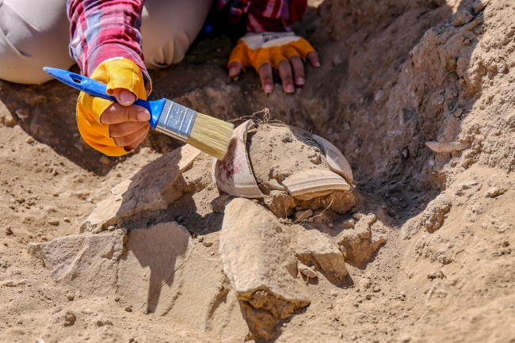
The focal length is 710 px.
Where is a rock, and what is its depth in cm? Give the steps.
Pixel: (259, 266)
Edges: (238, 198), (278, 333)
Apparent size = sqrt((278 - 238)^2 + (333 - 198)^2) = 141 px
Actual size: about 14.3 cm
Distance = focal length * actual size / apparent size = 710 * 14.3 / 141 = 72.0 cm
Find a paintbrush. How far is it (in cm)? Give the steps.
Pixel: (165, 116)
Edges: (43, 68), (228, 142)
Apparent size = sqrt((228 - 43)^2 + (142 - 68)^2) = 199 px
Actual size: about 22.2 cm
Distance = focal length * actual size / apparent size = 710 * 22.2 / 199 = 79.2 cm
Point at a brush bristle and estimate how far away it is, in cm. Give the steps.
Pixel: (211, 135)
Edges: (194, 123), (227, 147)
Apparent size = sqrt((227 - 194)^2 + (147 - 123)^2) = 41 px
Actual size: about 4.6 cm
Distance = focal length * actual size / apparent size = 710 * 4.6 / 41 = 79.7 cm
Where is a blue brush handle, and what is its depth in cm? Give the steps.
Pixel: (101, 92)
Edges: (43, 68), (160, 112)
Apparent size = sqrt((160 - 43)^2 + (112 - 68)^2) = 125 px
Actual size: about 13.5 cm
Distance = focal length * actual size / apparent size = 710 * 13.5 / 125 = 76.7 cm
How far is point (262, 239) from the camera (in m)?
0.74
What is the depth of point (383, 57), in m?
1.04
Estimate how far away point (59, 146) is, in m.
1.06
